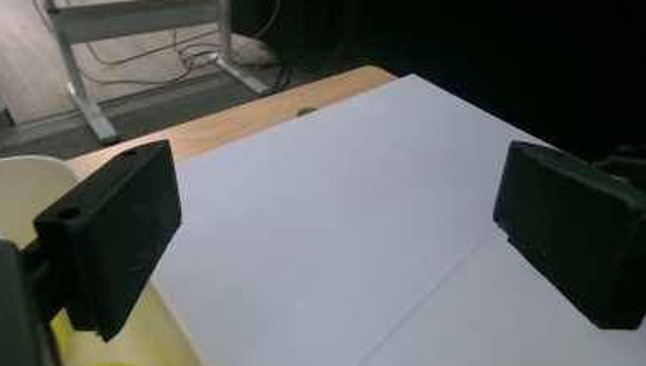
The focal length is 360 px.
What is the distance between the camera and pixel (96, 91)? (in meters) 1.728
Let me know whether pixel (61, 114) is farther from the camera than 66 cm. Yes
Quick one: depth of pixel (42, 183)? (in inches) 8.0
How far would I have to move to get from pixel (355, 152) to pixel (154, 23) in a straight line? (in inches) 65.2
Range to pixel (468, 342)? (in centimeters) 30.6
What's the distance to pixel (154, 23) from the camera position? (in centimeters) 170.6
